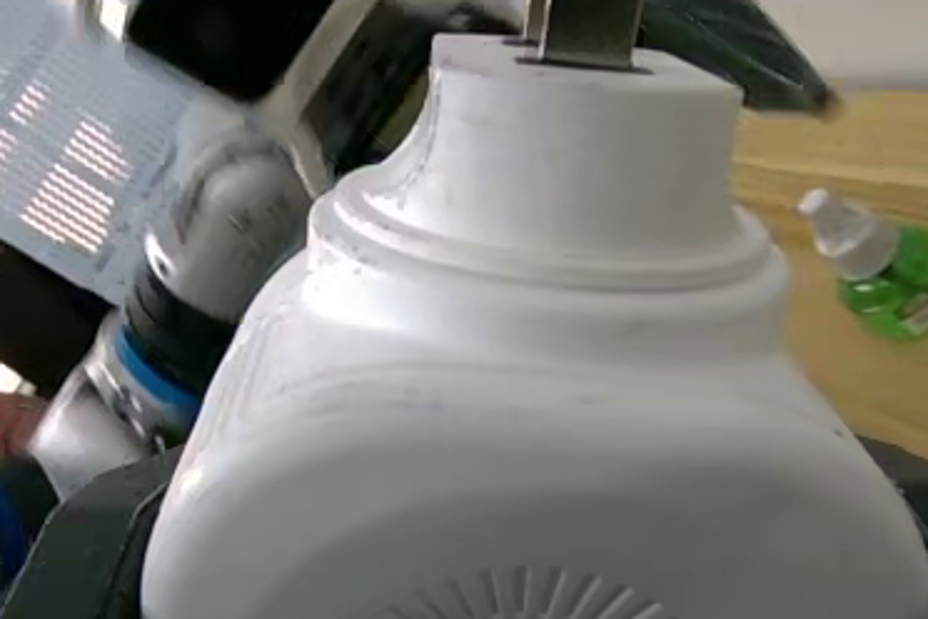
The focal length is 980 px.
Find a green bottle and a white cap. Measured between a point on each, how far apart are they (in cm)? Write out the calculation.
Green bottle: at (899, 283), depth ≈ 40.9 cm
White cap: at (856, 240), depth ≈ 40.5 cm
Difference across the image ≈ 2.6 cm
Depth difference = 40.9 − 40.5 = 0.4 cm
Total distance = √(difference across the image² + depth difference²) = √(2.6² + 0.4²) = 2.6 cm
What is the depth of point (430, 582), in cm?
6.6
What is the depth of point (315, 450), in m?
0.063
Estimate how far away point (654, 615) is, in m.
0.067
